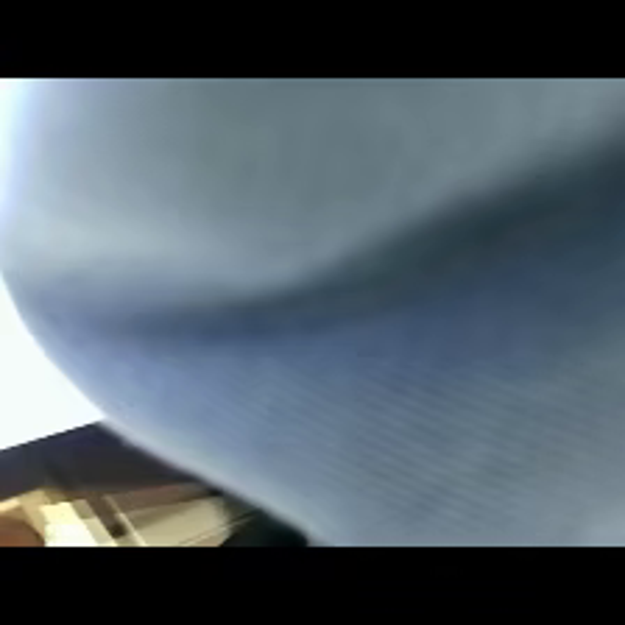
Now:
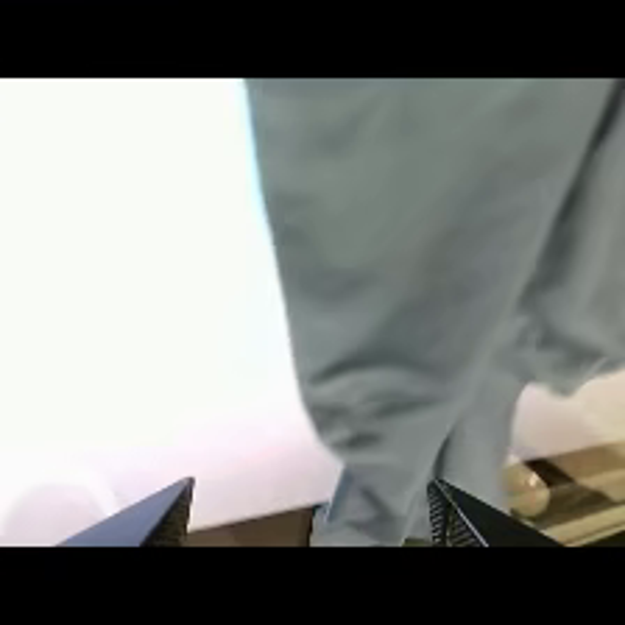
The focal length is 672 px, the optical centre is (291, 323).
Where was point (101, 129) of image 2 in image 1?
out of view
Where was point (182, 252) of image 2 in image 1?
out of view
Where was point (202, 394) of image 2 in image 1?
out of view
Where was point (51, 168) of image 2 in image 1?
out of view
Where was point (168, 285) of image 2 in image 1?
out of view
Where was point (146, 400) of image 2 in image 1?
out of view
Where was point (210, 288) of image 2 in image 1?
out of view
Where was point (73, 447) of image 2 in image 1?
out of view
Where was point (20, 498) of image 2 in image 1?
out of view
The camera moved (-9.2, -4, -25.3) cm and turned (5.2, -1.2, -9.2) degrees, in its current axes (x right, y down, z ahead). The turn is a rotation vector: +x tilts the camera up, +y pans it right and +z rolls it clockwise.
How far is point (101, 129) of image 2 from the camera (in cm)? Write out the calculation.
Same point in image 1: out of view, so can't triangulate
Depth ≈ 20.2 cm
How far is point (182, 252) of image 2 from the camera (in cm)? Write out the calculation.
Same point in image 1: out of view, so can't triangulate
Depth ≈ 24.3 cm
